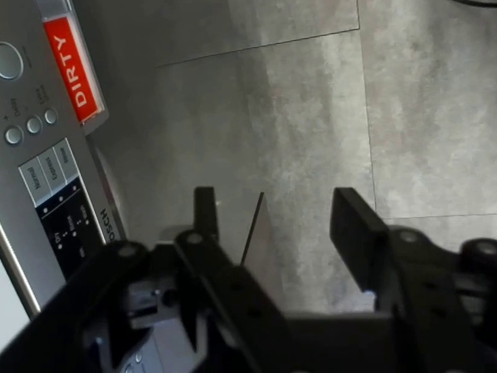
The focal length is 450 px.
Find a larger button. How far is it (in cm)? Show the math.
Location: (6, 60)
Opposite edges: (3, 43), (10, 80)
Size in pixels = √((10 - 3)² + (80 - 43)²) = 38 px
Actual size ≈ 2.2 cm
Depth = focal length · actual size / size in pixels = 450 · 2.2 / 38 = 26.1 cm
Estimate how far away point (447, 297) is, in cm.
9.3
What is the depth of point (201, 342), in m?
0.105
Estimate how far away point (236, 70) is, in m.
0.964
